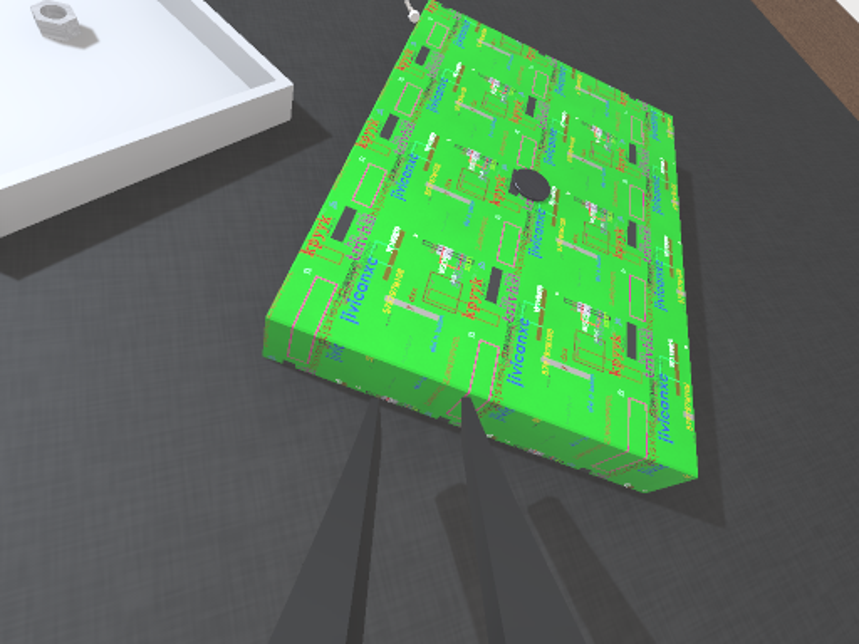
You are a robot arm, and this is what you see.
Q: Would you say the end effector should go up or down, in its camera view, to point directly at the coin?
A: up
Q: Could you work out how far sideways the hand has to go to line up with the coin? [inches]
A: right: 2.2 inches
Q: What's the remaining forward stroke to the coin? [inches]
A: 4.3 inches
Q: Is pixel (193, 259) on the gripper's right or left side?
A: left
